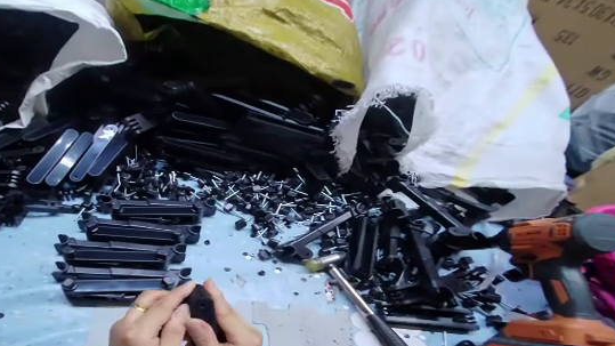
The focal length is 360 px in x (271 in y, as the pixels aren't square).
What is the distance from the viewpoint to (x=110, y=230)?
1.461 ft

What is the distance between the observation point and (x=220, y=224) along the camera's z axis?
54.1 cm

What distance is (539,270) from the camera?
525 mm

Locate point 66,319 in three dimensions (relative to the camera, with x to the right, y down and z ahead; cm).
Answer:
(-27.8, 22.2, 33.3)

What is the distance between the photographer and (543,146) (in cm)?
79.9

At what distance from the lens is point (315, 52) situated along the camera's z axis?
67.2cm

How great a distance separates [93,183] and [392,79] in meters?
0.456

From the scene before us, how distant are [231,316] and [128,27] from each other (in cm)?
56.7

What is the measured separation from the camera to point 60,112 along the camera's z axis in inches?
22.31

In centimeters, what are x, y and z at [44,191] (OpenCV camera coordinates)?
(-38.7, 2.4, 47.0)

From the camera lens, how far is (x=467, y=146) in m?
0.757

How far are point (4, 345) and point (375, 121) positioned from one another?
79.1 centimetres

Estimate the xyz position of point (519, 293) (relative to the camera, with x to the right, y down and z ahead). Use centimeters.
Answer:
(31.1, 25.0, 62.7)

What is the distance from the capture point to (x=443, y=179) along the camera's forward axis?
2.409 feet

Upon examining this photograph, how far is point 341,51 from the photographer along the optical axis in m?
0.721
